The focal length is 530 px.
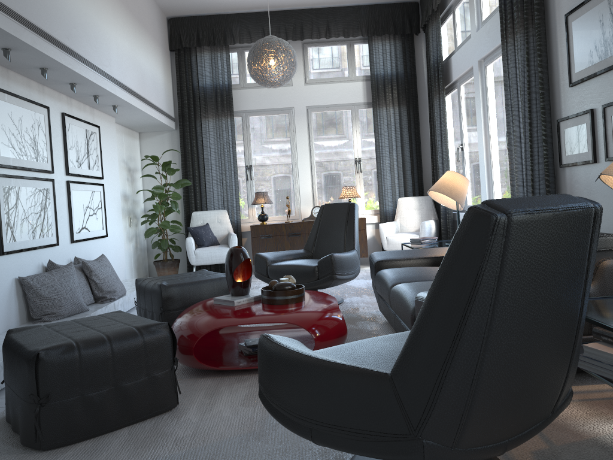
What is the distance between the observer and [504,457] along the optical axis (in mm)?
1650

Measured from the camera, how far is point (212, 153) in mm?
6734

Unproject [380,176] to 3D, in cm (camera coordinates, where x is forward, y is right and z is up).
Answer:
(675, 94, 41)

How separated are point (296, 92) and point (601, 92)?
14.1 feet

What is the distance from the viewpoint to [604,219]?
10.3 ft

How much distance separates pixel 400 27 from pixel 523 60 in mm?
3154

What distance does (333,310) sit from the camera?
2.79m

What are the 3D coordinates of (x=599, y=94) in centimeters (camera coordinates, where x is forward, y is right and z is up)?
(311, 172, 67)

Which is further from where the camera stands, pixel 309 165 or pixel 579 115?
pixel 309 165

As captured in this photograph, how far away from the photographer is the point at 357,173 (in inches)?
271

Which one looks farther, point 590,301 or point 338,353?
point 590,301

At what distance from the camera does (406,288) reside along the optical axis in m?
2.73

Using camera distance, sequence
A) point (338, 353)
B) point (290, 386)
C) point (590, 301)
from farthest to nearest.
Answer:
point (590, 301), point (338, 353), point (290, 386)

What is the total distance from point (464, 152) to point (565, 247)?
486 centimetres

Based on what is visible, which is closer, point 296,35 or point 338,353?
point 338,353

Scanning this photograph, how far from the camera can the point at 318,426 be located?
1346 mm

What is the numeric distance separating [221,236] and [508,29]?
13.2ft

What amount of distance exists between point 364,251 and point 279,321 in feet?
12.8

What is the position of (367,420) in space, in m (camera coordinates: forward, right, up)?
(1.25, 0.14, -0.50)

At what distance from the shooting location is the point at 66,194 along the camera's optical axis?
4398 mm

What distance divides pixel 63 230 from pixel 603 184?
154 inches

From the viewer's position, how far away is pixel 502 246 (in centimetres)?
108

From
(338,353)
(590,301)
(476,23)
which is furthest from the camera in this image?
(476,23)
